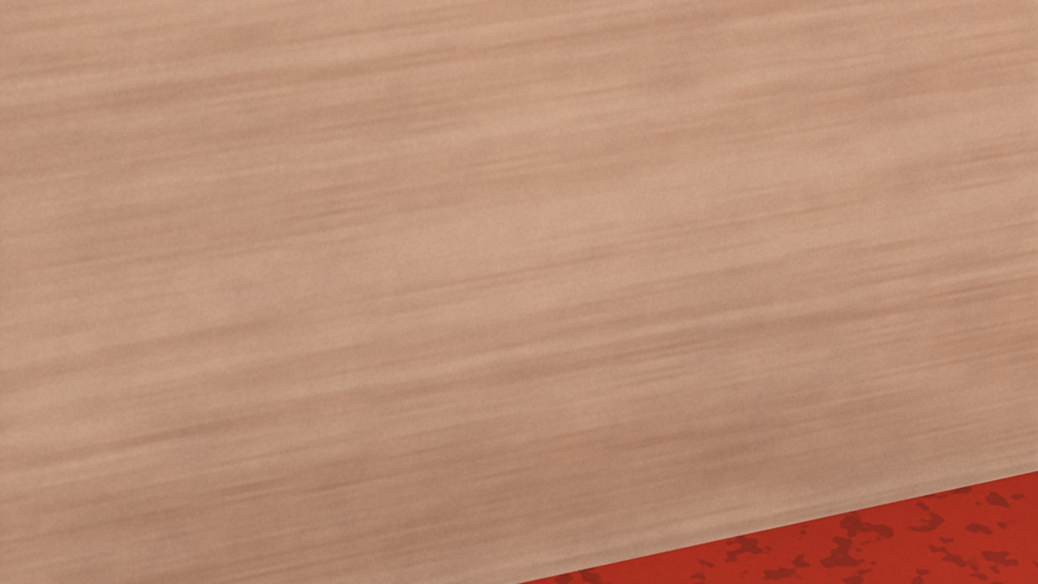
Question: In this picture, how far from the camera is point (718,505), in millimetres? Number only.
Answer: 643

Question: Let me know the depth of point (370,160). Give it in millimetres. Number only.
Answer: 565

Question: the camera and point (214,400) more than 310 mm apart? Answer yes or no.
Answer: yes

Question: In the actual world, point (776,19) is how far from point (370,160), in millimetres? Number only.
Answer: 87

Question: how far between point (718,505) and point (809,122)
Give it in millimetres. Number only.
Answer: 93

Question: What distance separates point (776,19) from the camera, in millimetres? Number only.
Answer: 586

Question: What's the depth of point (19,242) in this frame, in millimetres? Number only.
Answer: 544

